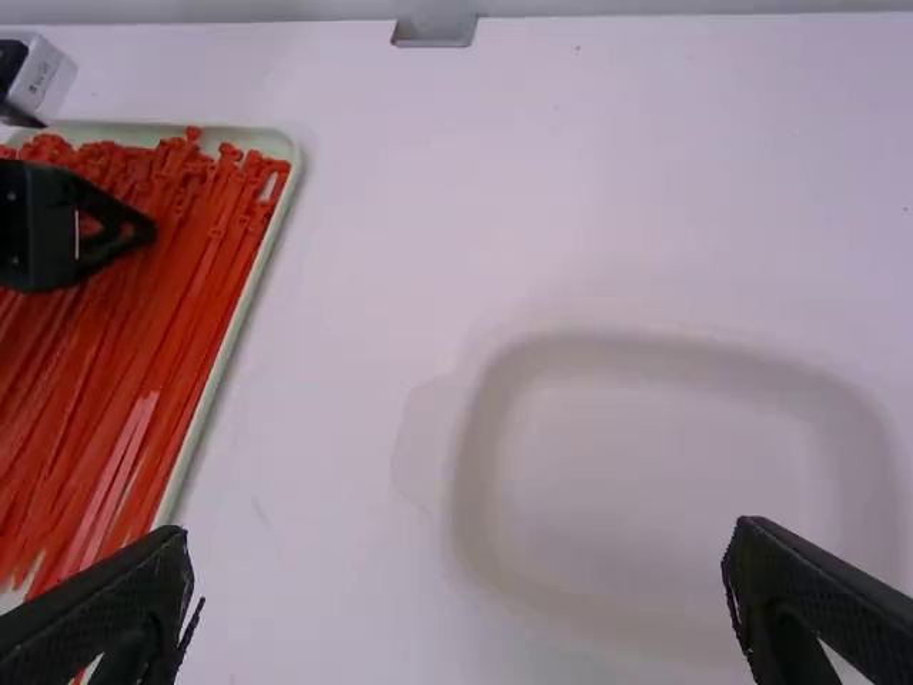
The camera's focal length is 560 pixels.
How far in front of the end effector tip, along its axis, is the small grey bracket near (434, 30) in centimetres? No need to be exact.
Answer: 42 cm
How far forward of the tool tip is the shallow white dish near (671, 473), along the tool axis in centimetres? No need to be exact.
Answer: 15 cm
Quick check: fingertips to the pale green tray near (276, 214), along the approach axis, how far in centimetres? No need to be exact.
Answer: 30 cm
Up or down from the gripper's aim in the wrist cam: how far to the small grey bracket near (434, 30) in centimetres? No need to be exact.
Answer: 11 cm up
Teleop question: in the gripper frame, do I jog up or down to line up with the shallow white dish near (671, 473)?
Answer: down
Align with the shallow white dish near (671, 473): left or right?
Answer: right
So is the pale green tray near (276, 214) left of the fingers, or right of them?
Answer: left
